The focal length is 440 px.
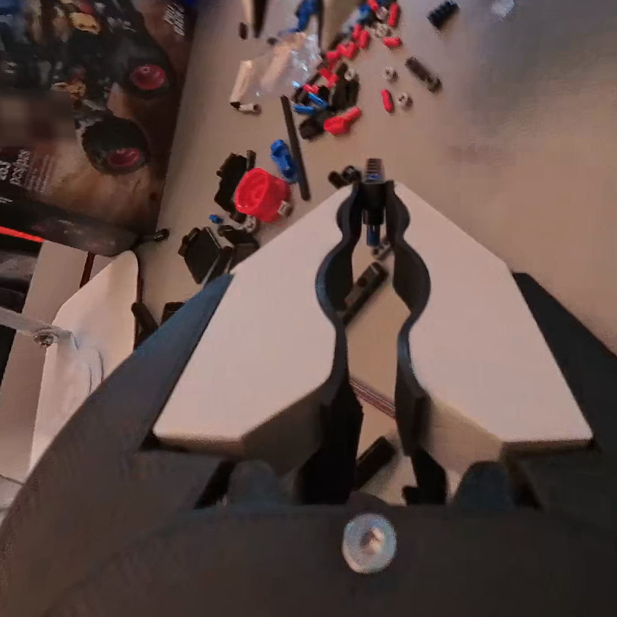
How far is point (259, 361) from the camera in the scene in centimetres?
8.0

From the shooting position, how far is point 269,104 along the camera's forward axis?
0.32 meters

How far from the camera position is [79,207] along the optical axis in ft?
1.18

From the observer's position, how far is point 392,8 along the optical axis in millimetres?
243

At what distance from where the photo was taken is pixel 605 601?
0.152 ft

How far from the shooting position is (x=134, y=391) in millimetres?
79

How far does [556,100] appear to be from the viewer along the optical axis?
16.8 cm

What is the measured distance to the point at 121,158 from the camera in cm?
38.3

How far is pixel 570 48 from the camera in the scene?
165 mm

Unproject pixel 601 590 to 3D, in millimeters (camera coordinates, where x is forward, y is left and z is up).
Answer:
(47, -31, -28)

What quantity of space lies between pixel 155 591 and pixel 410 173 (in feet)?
0.67

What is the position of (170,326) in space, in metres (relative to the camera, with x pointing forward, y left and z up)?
(0.089, 0.024, -0.002)

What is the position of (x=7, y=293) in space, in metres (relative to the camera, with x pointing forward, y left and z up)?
(1.358, 0.802, 0.064)
